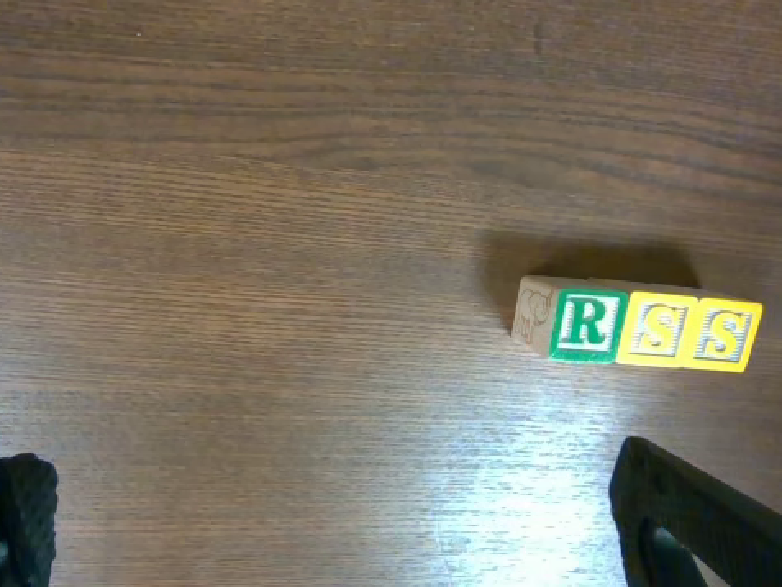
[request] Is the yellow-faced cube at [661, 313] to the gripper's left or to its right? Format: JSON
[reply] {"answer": "right"}
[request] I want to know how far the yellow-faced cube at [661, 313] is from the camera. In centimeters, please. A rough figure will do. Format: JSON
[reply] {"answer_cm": 21}
